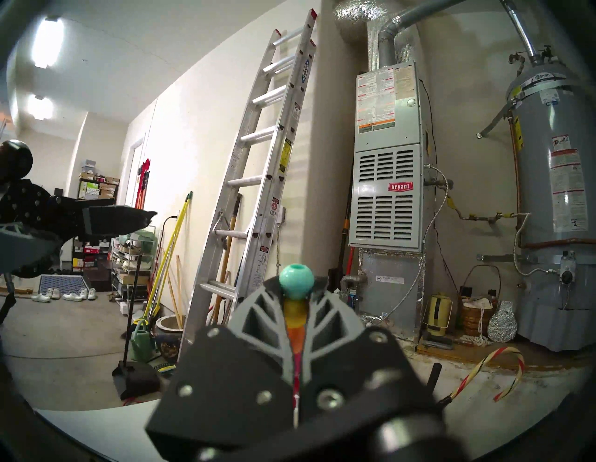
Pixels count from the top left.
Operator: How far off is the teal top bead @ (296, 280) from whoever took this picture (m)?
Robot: About 0.097 m.
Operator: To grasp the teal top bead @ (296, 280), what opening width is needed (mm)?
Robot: About 15 mm.
